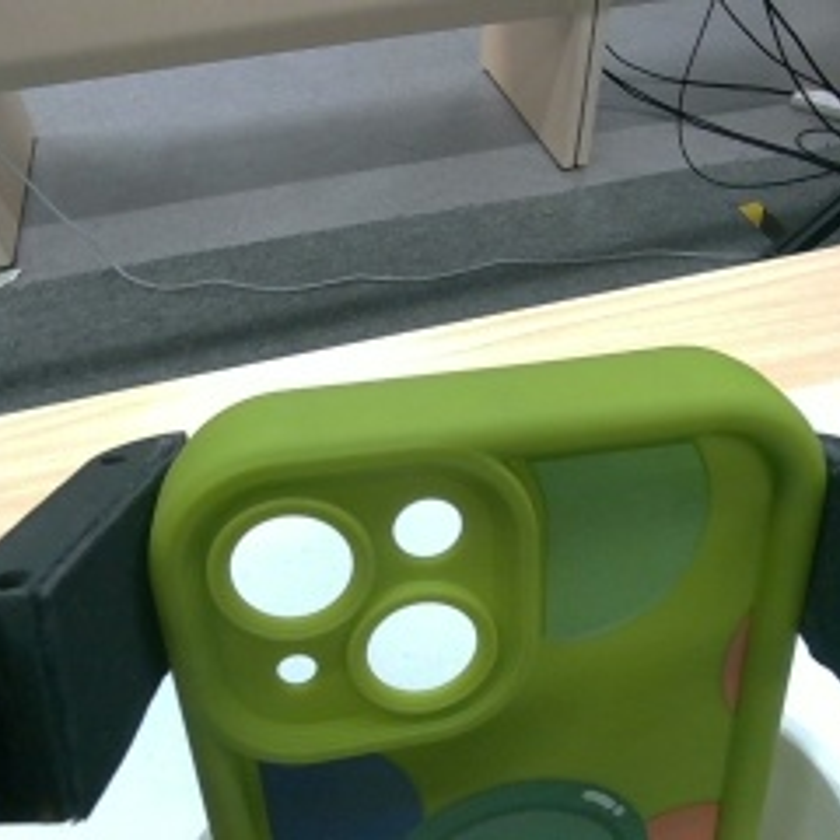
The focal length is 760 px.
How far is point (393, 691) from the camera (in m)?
0.09
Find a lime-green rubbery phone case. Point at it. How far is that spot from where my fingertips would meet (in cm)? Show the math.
Where the fingertips would meet: at (489, 471), depth ≈ 11.4 cm
Lime-green rubbery phone case: at (481, 558), depth ≈ 8.5 cm
Ahead = object depth - fingertip depth = 8.5 - 11.4 = -2.9 cm
Right of the fingertips ≈ -0.3 cm
Down from the fingertips ≈ 0.8 cm
Total distance = √(ahead² + right² + down²) = √((-2.9)² + (-0.3)² + 0.8²) = 3.0 cm
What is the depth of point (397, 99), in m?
1.92
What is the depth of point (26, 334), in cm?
136.4
